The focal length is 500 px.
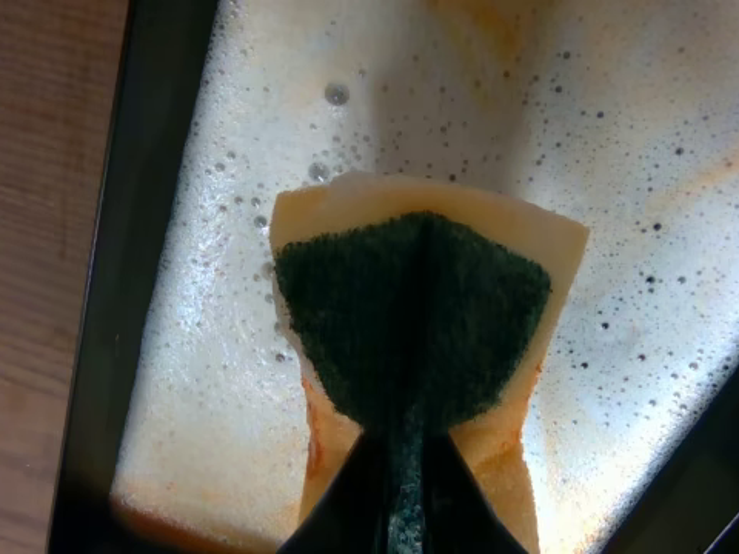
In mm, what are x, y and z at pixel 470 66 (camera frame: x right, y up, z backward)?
(27, 56, -130)

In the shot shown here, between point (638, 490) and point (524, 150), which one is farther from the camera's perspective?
point (638, 490)

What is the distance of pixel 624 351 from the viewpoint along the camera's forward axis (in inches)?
6.18

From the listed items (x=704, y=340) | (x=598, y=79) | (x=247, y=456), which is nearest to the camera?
(x=598, y=79)

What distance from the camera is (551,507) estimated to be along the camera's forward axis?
183 mm

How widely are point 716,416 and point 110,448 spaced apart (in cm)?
22.2

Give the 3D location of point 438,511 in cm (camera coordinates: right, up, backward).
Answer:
(0.9, -3.0, -6.3)

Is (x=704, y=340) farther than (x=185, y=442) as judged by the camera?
No

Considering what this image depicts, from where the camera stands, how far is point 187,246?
16.4 cm

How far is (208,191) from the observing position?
0.507 ft

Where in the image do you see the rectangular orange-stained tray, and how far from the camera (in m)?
[707, 202], 0.137 m

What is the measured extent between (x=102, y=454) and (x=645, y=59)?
9.04 inches

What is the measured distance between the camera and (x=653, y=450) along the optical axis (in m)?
0.169

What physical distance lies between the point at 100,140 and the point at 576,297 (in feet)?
0.510

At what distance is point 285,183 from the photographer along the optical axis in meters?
0.150

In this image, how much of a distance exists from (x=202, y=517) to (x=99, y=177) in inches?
5.35

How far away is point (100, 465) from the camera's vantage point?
20.3cm

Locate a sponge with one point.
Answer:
[414, 314]

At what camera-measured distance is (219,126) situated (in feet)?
0.477
